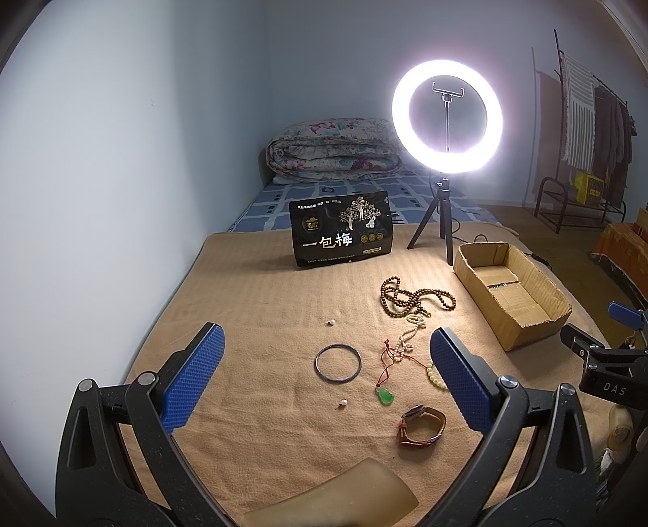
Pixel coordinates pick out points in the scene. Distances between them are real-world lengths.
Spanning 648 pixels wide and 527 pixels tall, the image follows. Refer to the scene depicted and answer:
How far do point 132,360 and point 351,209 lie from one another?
0.570 metres

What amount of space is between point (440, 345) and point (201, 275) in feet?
1.923

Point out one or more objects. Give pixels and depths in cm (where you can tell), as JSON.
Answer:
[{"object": "red cord", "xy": [386, 371]}, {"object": "dark bangle", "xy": [337, 362]}, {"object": "open cardboard box", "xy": [511, 293], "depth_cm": 42.3}, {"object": "folded quilt", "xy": [335, 150], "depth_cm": 120.0}, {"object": "white pearl strand", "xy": [408, 337]}, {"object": "brown strap watch", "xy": [420, 426], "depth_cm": 24.5}]

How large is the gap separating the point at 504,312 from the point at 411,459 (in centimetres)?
26.0

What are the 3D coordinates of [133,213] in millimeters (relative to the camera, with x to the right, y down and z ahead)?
(-381, -83, 387)

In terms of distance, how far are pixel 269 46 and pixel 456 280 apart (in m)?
1.805

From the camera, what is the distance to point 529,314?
0.359 m

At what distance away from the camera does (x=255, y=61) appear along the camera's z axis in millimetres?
1022

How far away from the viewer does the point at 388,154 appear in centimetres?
119.6

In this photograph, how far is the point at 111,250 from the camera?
32.7 cm

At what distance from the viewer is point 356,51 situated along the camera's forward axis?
125.9cm

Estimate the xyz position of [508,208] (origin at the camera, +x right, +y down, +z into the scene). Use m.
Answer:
(1.641, -0.419, 1.757)

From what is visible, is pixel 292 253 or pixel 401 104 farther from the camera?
pixel 292 253

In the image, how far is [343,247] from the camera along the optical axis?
1.857ft

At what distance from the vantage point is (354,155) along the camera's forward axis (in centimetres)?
121.7

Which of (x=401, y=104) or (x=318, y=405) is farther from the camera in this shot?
(x=401, y=104)

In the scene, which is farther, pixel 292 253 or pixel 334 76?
pixel 334 76

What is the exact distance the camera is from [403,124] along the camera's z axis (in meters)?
0.450
